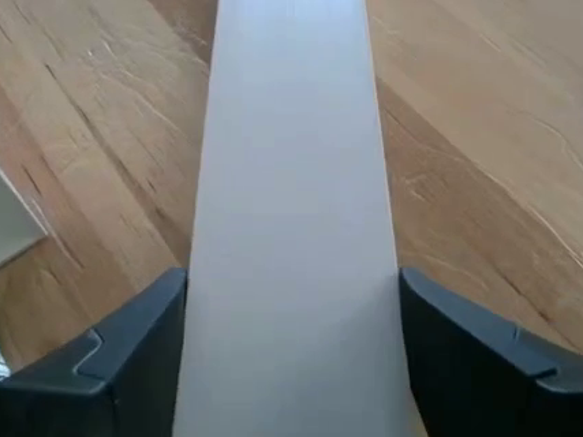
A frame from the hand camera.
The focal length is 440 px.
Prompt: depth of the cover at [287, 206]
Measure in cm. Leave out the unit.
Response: 10.9

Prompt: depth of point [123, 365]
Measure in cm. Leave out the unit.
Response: 6.1

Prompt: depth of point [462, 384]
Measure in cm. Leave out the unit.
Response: 7.9

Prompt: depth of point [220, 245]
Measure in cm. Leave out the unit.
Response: 10.3

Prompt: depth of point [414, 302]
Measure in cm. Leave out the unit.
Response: 9.4

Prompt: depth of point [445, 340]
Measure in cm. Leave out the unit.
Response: 8.3

